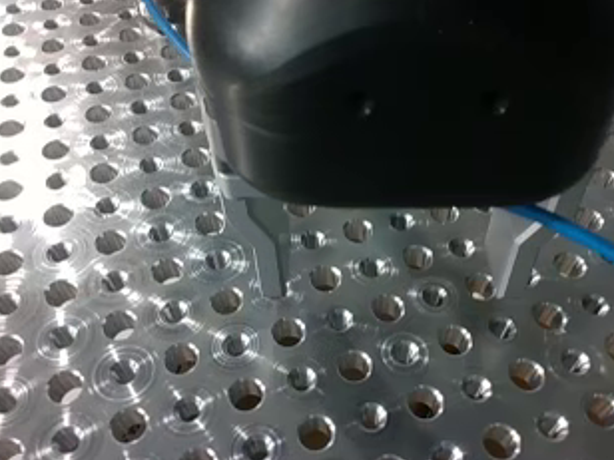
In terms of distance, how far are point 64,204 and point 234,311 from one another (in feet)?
0.21

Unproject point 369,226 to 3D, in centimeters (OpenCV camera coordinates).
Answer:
(1.9, -0.1, 18.5)

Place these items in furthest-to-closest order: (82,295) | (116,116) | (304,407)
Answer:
(116,116)
(82,295)
(304,407)

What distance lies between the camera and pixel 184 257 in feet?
0.59

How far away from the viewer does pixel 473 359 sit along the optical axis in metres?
0.16

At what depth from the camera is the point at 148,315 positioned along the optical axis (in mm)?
167

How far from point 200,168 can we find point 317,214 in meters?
0.04

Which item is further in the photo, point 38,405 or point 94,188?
point 94,188

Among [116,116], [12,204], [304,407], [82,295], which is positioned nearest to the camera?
[304,407]

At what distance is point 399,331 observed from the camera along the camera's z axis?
163 millimetres

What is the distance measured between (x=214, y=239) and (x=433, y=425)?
0.08 meters

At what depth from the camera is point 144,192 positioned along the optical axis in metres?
0.20

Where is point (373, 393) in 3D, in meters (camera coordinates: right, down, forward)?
(0.017, 0.042, 0.152)

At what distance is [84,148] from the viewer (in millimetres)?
206

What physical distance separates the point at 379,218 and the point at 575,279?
6.0 centimetres

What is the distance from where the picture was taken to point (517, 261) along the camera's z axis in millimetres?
152

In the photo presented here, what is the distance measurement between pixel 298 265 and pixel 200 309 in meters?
0.03

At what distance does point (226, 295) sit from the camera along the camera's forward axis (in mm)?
172

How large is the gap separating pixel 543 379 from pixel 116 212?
0.13m

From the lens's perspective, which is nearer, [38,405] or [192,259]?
[38,405]

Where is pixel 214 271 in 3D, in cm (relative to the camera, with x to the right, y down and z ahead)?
(-2.6, 1.2, 17.6)

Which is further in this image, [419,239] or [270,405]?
[419,239]

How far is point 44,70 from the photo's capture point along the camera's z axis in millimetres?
231
